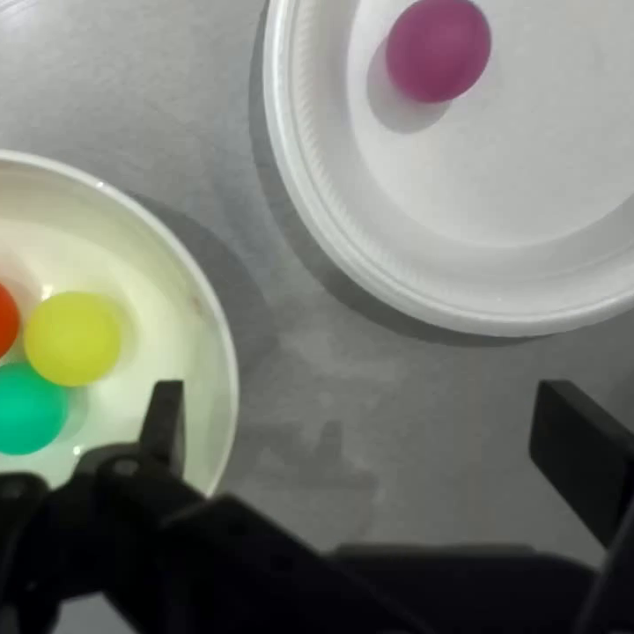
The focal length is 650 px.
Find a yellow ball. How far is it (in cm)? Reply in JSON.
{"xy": [73, 337], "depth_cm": 26.6}
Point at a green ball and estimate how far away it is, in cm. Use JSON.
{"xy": [18, 408], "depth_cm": 26.8}
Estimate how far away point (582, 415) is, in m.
0.14
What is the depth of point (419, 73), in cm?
25.6
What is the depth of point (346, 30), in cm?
26.7
